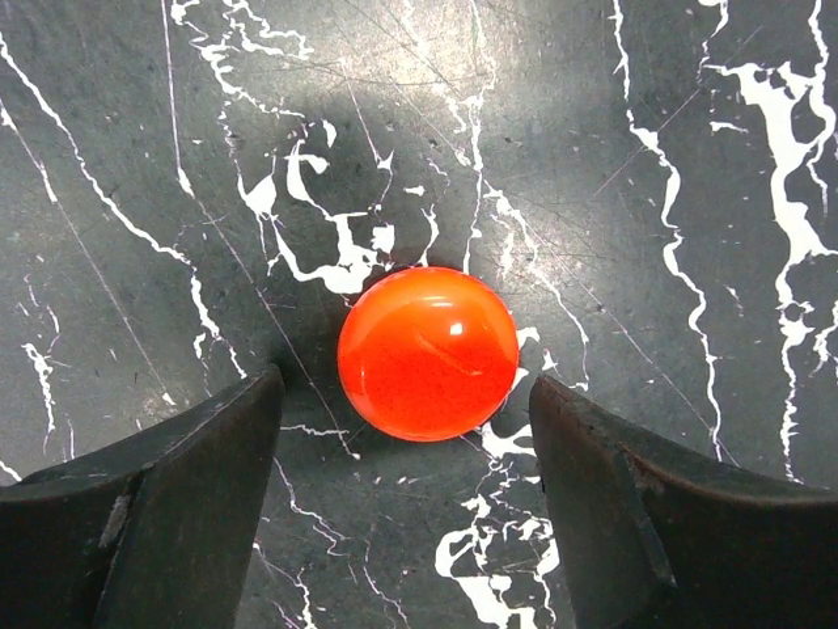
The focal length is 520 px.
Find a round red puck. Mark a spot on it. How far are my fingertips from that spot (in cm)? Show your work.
Where the fingertips would meet: pixel (403, 383), depth ≈ 14.9 cm
Round red puck: pixel (428, 353), depth ≈ 13.1 cm
Forward = object depth − fingertip depth = 13.1 − 14.9 = -1.8 cm
Right of the fingertips ≈ 0.7 cm
Down from the fingertips ≈ -1.0 cm
Straight-line distance = √(forward² + right² + down²) = √((-1.8)² + 0.7² + (-1.0)²) = 2.2 cm
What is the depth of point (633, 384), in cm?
16.6
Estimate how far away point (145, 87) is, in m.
0.124
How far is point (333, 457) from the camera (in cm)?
16.3
